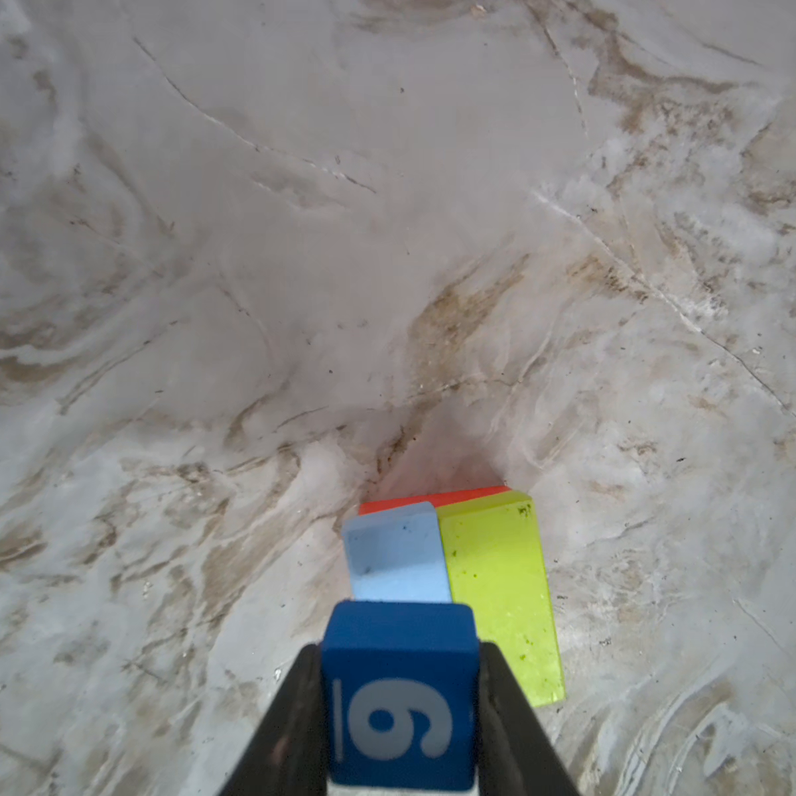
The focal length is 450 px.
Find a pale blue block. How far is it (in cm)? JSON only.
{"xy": [394, 548], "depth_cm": 13.4}
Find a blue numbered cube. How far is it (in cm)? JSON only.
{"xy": [398, 651], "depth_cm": 8.5}
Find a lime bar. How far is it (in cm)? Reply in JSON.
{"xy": [491, 540], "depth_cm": 13.6}
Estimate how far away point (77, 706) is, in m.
0.173
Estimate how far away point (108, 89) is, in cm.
16.5
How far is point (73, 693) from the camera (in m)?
0.172
